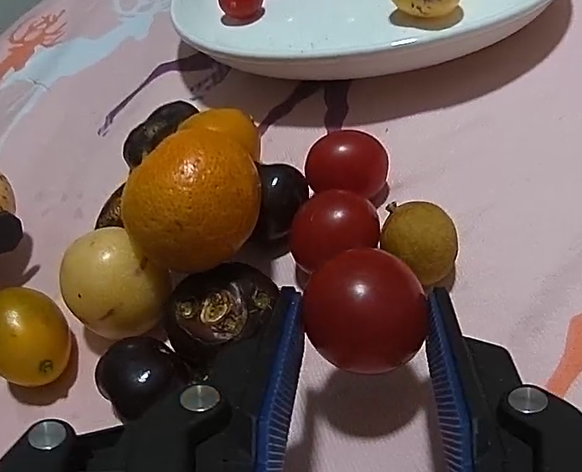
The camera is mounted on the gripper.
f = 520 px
Along the camera's viewing axis, the surface at [497, 2] is two hundred fifty-eight millimetres out.
The range from the camera to the surface at [1, 57] is four hundred twenty-three millimetres.
Between the surface at [497, 444] and the surface at [313, 404], the object deeper in the scene is the surface at [313, 404].
Along the camera's viewing axis, the surface at [205, 142] is one hundred fifty-four millimetres out.
